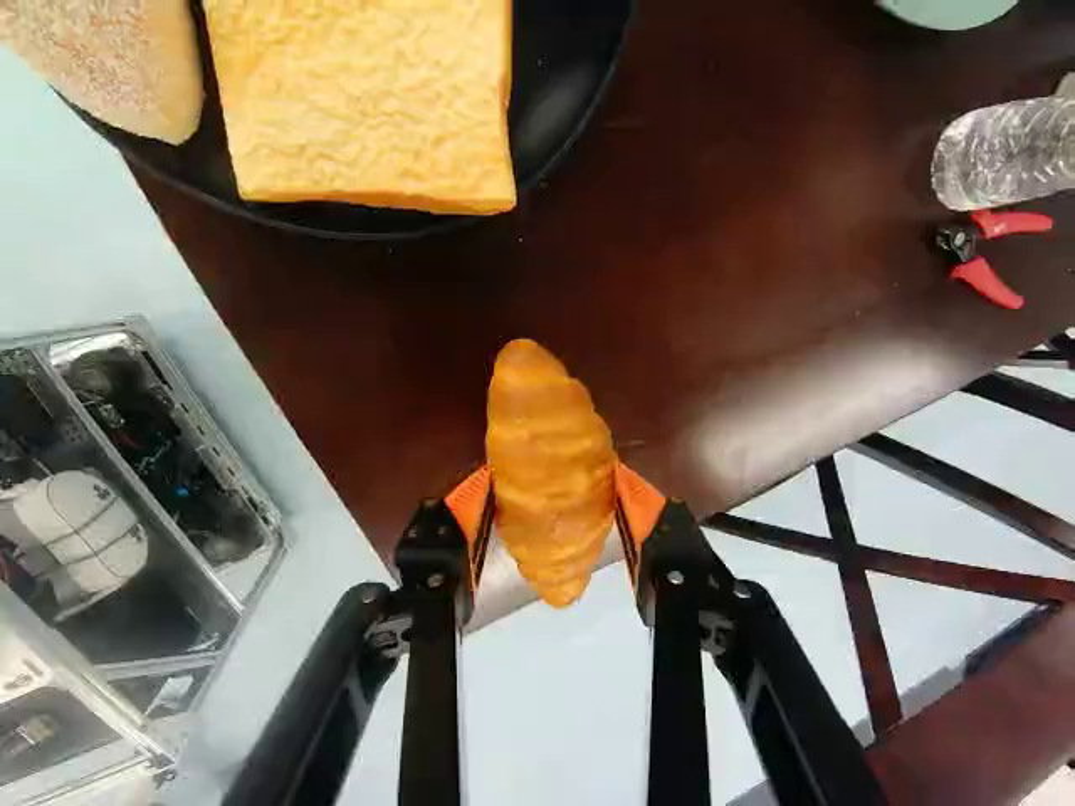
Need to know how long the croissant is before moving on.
0.126 m
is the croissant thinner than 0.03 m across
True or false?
false
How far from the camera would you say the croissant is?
0.171 m
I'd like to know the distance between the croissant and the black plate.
0.174 m
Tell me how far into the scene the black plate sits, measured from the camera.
0.184 m
